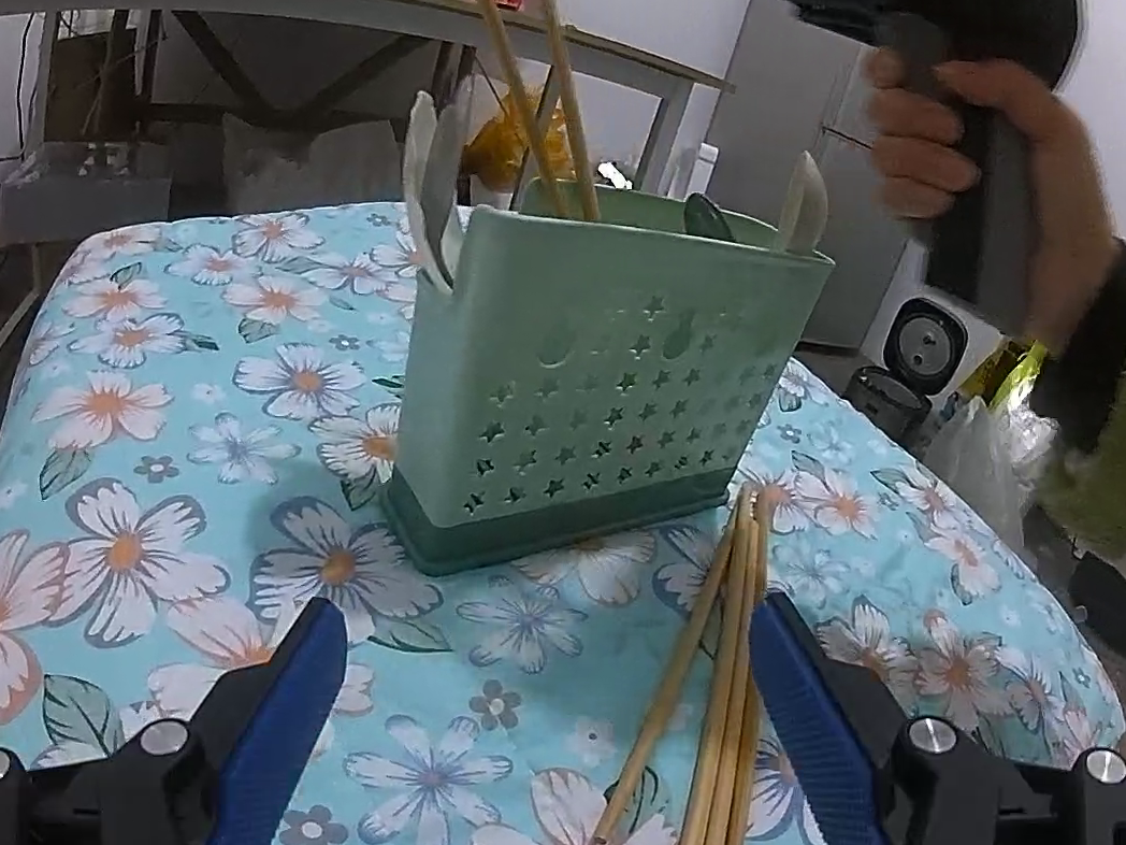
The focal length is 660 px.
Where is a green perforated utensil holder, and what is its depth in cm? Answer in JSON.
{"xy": [590, 383], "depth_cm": 24.2}
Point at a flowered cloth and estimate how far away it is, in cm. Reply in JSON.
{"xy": [190, 470], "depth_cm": 24.4}
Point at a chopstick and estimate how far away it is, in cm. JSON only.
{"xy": [692, 630], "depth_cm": 25.4}
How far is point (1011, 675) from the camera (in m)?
0.276
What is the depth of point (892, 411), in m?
1.654
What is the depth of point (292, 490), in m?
0.258
